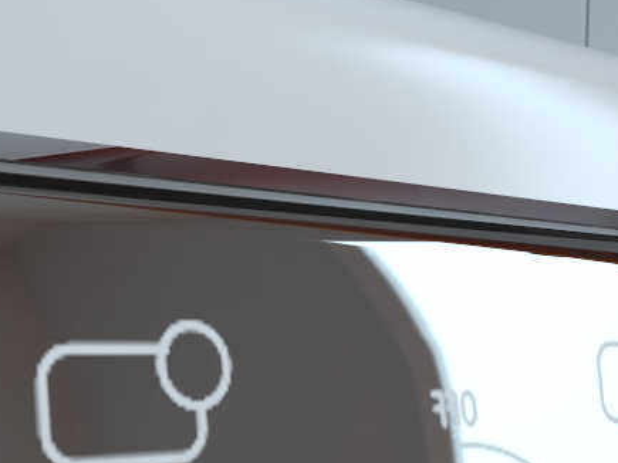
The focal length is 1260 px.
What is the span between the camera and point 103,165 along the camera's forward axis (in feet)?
1.54

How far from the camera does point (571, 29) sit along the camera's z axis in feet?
2.61

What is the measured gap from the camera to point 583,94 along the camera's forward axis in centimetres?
20

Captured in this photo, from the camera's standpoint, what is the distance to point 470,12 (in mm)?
865

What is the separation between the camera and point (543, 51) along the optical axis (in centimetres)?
20

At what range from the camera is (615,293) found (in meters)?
0.20

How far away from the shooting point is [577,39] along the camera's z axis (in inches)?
31.1

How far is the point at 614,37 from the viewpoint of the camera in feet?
2.52

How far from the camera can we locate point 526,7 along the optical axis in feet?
2.71
